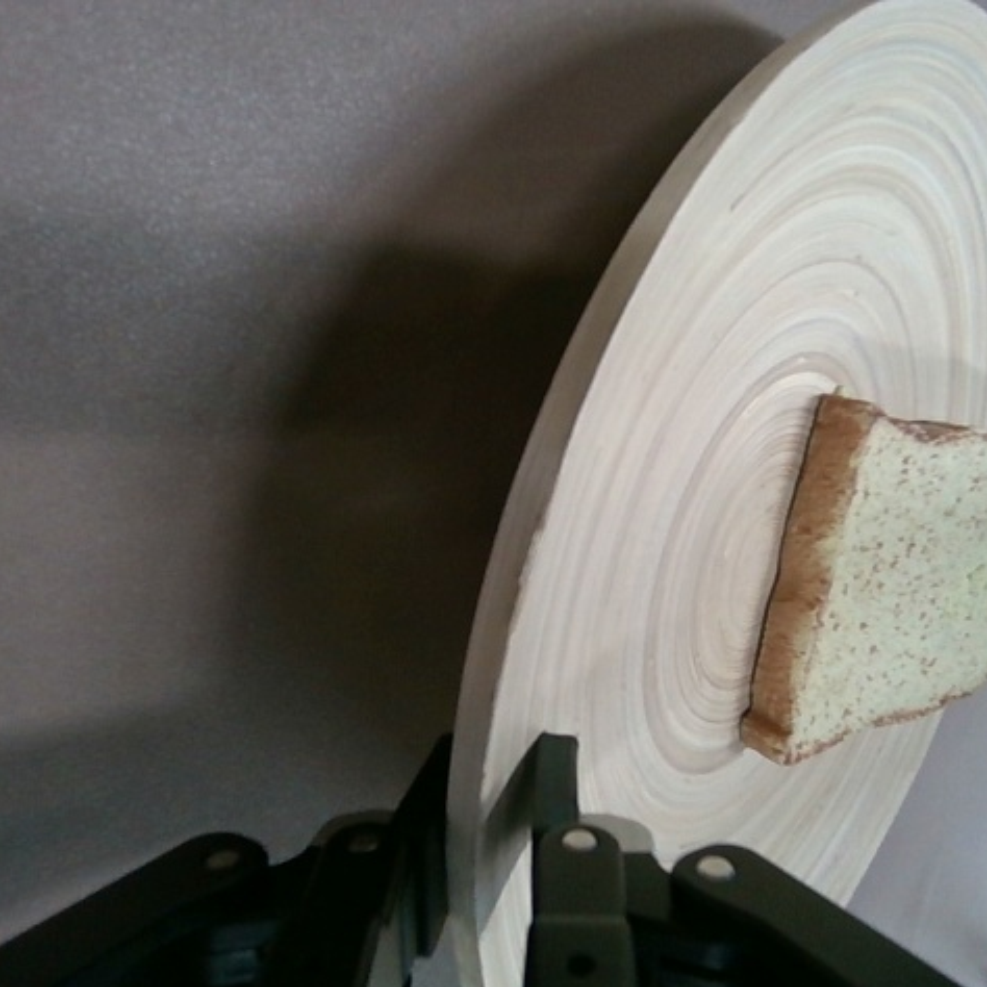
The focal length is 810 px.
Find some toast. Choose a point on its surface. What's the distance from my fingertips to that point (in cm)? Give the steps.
Where the fingertips would meet: at (499, 813), depth ≈ 16.4 cm
Toast: at (906, 573), depth ≈ 25.4 cm
Forward = object depth − fingertip depth = 25.4 − 16.4 = 9.0 cm
Right of the fingertips ≈ 12.3 cm
Down from the fingertips ≈ -4.2 cm
Distance = √(forward² + right² + down²) = √(9.0² + 12.3² + (-4.2)²) = 15.8 cm
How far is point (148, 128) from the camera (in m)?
0.12
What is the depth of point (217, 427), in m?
0.14
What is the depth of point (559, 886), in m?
0.11
